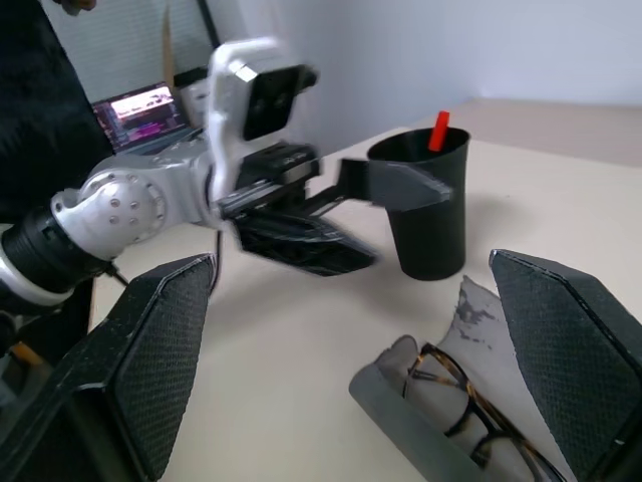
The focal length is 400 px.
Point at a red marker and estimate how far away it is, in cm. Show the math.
Location: (437, 138)
Endpoints: (434, 150), (445, 112)
Span in pixels = sqrt((445 - 434)^2 + (150 - 112)^2) = 40 px
Real span: about 3.2 cm
Distance from the camera = focal length * real span / span in pixels = 400 * 3.2 / 40 = 32.0 cm
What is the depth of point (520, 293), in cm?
8.8
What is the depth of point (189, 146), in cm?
28.3
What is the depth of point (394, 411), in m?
0.226
